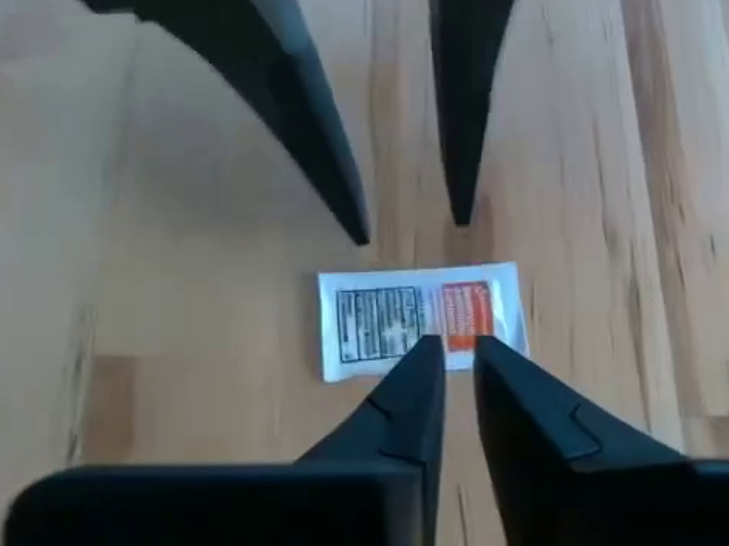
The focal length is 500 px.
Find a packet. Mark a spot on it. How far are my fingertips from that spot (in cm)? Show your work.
Where the fingertips would meet: pixel (466, 354), depth ≈ 10.9 cm
Packet: pixel (457, 303), depth ≈ 16.1 cm
Ahead = object depth - fingertip depth = 16.1 - 10.9 = 5.2 cm
Right of the fingertips ≈ 0.2 cm
Down from the fingertips ≈ -0.7 cm
Total distance = √(ahead² + right² + down²) = √(5.2² + 0.2² + (-0.7)²) = 5.3 cm
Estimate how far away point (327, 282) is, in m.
0.157
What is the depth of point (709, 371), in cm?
16.7
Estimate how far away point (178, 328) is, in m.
0.152
